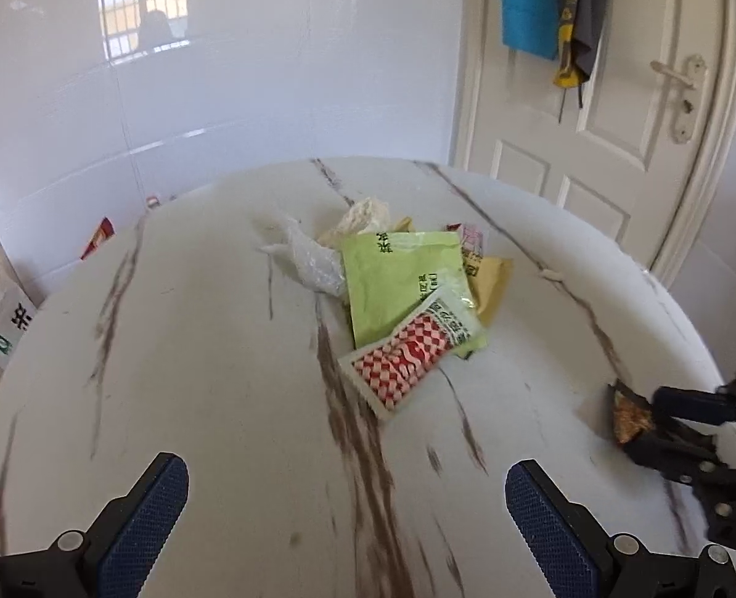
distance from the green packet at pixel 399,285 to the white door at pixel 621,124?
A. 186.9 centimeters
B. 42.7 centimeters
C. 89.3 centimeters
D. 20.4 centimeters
C
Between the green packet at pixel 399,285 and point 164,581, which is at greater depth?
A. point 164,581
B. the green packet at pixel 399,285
B
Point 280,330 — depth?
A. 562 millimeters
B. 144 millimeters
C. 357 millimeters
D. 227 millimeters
D
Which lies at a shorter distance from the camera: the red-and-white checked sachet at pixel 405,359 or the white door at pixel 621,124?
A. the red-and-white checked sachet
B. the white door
A
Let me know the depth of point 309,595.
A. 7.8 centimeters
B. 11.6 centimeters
B
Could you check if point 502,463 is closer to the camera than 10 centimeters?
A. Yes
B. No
B
